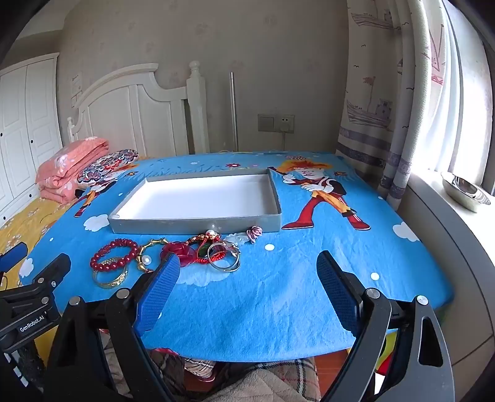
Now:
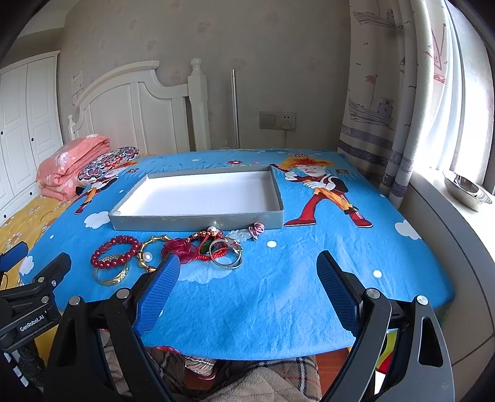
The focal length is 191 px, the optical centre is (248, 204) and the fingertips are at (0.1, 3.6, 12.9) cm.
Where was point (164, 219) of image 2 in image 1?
[163, 223]
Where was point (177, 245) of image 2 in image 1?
[175, 248]
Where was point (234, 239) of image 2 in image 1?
[232, 243]
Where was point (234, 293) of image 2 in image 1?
[232, 296]
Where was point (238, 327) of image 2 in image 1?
[236, 330]
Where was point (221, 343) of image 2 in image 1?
[218, 345]
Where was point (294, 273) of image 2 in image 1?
[292, 275]
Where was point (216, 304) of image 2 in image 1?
[214, 306]
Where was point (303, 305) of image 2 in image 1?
[300, 307]
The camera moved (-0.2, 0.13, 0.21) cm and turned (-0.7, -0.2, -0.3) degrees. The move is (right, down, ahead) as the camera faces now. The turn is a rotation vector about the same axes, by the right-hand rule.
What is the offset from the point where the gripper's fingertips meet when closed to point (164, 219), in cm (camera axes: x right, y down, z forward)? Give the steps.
In image 1: (163, 223)
Lens distortion: small
Corrected for the turn = (163, 223) rotated by (0.7, 0.2, 0.3) degrees = (164, 220)
Parallax in y = 220 - 219 = 1 px, too small to triangulate
Depth by eye ≈ 26.4 cm
Right of the camera ≈ -12.5 cm
Down from the camera ≈ 2.3 cm
Offset = (right, down, depth) - fingertips = (-12.5, 2.3, 26.4) - (0.1, 3.6, 12.9) = (-12.6, -1.3, 13.5) cm
Between the fingers? no
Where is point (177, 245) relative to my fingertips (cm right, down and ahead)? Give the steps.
In image 1: (175, 248)
Lens distortion: small
Corrected for the turn = (175, 248) rotated by (0.7, 0.2, 0.3) degrees = (176, 245)
Parallax in x = 176 - 177 = -1 px, too small to triangulate
Depth by eye ≈ 21.2 cm
Right of the camera ≈ -8.5 cm
Down from the camera ≈ 4.9 cm
Offset = (right, down, depth) - fingertips = (-8.5, 4.9, 21.2) - (0.1, 3.6, 12.9) = (-8.6, 1.3, 8.3) cm
Between the fingers? no
